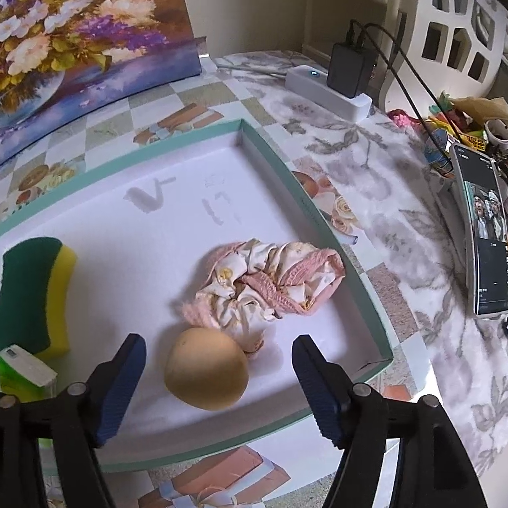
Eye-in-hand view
The breadth of the tan puff is about 4.6 centimetres.
In terms of distance to the camera, between the green-and-yellow sponge and the tan puff the larger belongs to the green-and-yellow sponge.
The distance separating the pink patterned cloth seen at column 266, row 283 and the tan puff seen at column 207, row 368 is roughly 5.9 centimetres.
